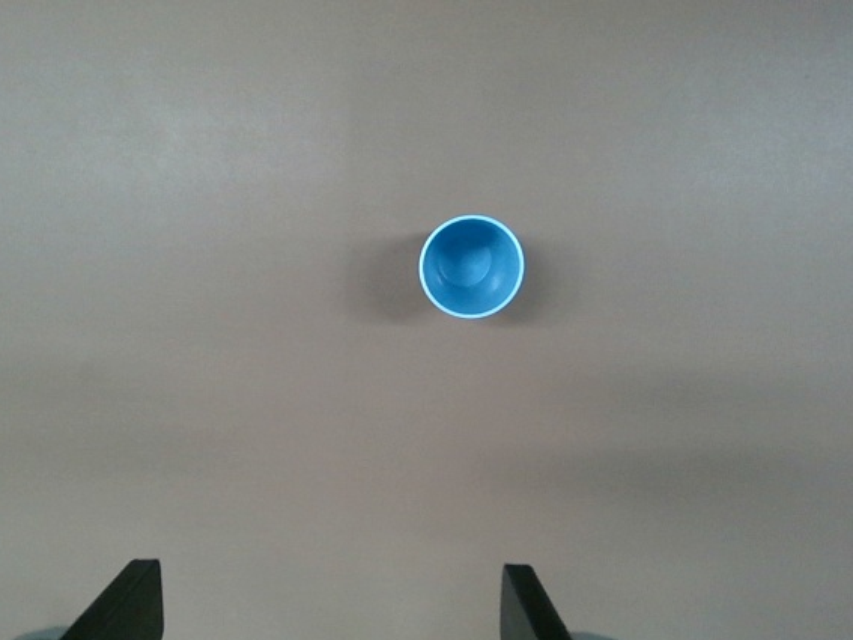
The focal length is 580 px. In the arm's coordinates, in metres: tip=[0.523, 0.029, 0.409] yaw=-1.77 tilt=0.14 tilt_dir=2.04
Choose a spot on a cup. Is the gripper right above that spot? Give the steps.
Cup: at (470, 262)
Going straight down, the gripper lands at: (405, 341)
Error right in the picture ≈ 0.059 m
Error up in the picture ≈ 0.075 m
Picture right, in the arm's axes = (cos(yaw), sin(yaw)) = (cos(-1.77), sin(-1.77)) = (-0.198, -0.980)
Picture up, in the arm's axes = (-sin(yaw), cos(yaw)) = (0.980, -0.198)
Move = error right × picture right + error up × picture up = 0.059 × (-0.198, -0.980) + 0.075 × (0.980, -0.198) = (0.062, -0.073) m
New position = tip + move = (0.523, 0.029) + (0.062, -0.073) = (0.585, -0.044) m
Distance to move = √(0.062² + (-0.073)²) = 0.096 m
Lined up (within 0.02 m)? 0.096 ≥ 0.02, so no
